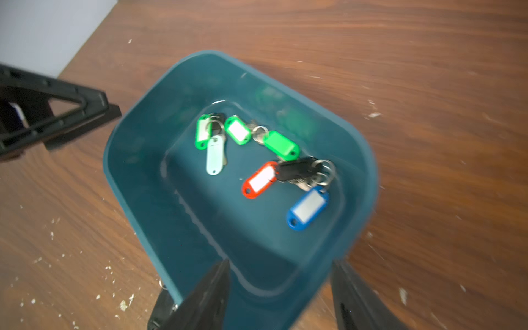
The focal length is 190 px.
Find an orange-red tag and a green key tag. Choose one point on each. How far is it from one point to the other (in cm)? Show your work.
Orange-red tag: pixel (261, 180), depth ≈ 20.5 cm
Green key tag: pixel (237, 129), depth ≈ 23.3 cm
Difference in the image plane ≈ 6.5 cm
Depth difference = 23.3 − 20.5 = 2.8 cm
Distance = √(difference in the image plane² + depth difference²) = √(6.5² + 2.8²) = 7.1 cm
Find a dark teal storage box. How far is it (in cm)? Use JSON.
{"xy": [195, 221], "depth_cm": 21.3}
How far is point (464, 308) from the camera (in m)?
0.14
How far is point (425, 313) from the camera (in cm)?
14.1
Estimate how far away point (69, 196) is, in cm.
28.7
